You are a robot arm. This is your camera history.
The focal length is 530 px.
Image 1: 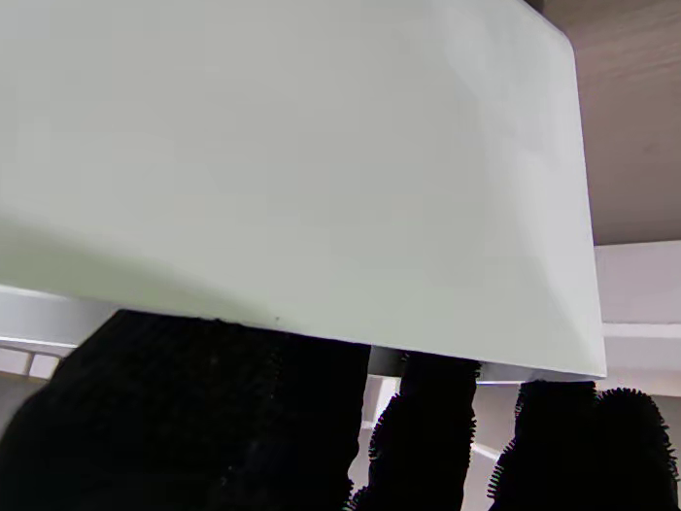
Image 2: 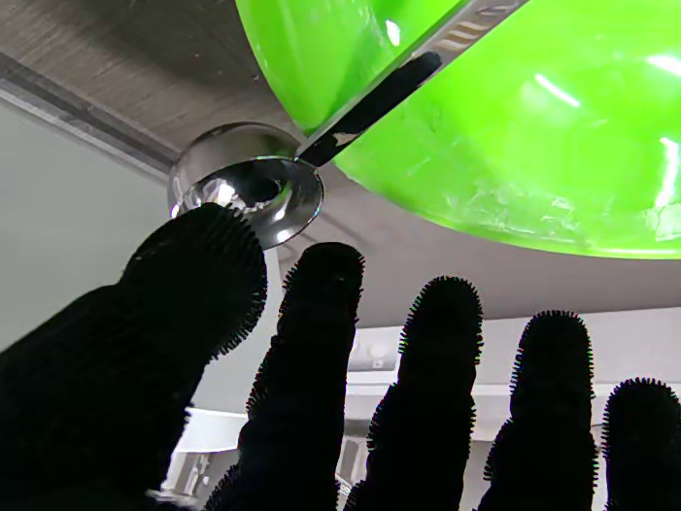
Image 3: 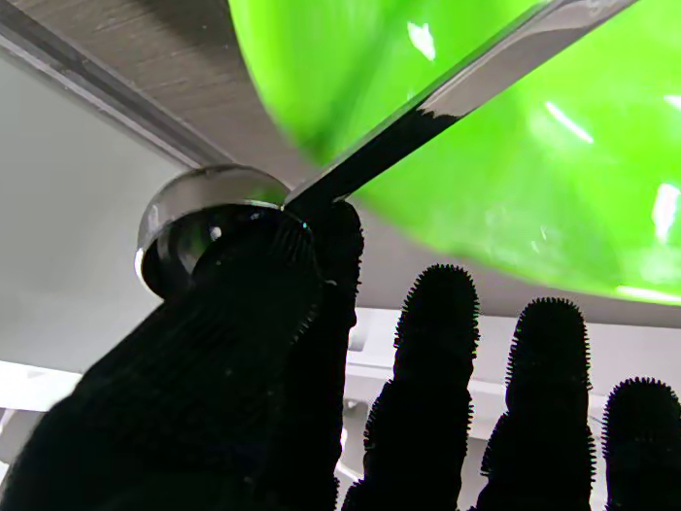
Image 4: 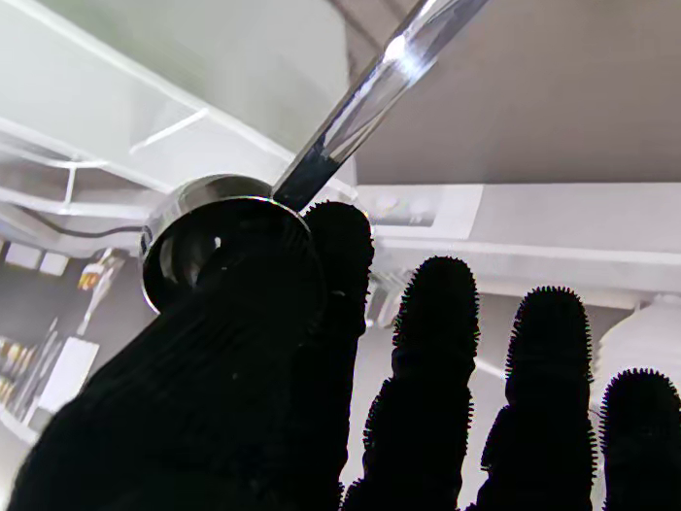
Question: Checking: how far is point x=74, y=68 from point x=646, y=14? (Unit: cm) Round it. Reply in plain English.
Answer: Estimated: 23 centimetres.

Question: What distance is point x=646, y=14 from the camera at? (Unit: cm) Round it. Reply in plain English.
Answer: Around 22 centimetres.

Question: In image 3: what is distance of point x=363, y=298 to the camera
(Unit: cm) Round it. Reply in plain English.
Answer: Roughly 50 centimetres from the viewpoint.

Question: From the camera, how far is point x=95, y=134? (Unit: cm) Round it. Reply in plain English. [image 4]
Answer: 19 centimetres or so.

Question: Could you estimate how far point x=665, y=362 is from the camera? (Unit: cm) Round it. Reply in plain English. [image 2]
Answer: About 36 centimetres from the camera.

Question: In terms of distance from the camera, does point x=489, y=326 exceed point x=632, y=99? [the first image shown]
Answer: No

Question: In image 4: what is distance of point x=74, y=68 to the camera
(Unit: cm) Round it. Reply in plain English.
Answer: 18 centimetres, roughly.

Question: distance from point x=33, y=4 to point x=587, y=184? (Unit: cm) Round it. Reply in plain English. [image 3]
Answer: Looks like 18 centimetres.

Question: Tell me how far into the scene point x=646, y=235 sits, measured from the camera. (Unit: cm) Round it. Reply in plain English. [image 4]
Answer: Maybe 38 centimetres.

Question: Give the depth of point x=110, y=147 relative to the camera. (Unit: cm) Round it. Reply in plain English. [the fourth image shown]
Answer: The camera is 19 centimetres from point x=110, y=147.

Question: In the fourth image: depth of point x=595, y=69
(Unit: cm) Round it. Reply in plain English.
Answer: That's 27 centimetres.

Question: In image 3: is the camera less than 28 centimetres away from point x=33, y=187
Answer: Yes

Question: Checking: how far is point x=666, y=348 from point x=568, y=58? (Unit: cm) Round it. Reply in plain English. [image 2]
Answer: My estimate is 31 centimetres.

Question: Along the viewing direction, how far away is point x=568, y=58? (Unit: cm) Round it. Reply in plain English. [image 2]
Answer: 14 centimetres or so.

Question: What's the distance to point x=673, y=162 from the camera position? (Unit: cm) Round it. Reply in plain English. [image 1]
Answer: 23 centimetres from the camera.

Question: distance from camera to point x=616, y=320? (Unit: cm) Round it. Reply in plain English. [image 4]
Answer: Estimated at 37 centimetres.

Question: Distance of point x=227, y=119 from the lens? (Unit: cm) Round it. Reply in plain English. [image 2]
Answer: Roughly 21 centimetres.

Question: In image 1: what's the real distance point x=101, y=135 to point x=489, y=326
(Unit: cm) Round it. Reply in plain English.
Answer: That's roughly 7 centimetres.

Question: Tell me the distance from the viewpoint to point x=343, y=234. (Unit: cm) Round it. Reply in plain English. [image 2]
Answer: Depth: 31 centimetres.

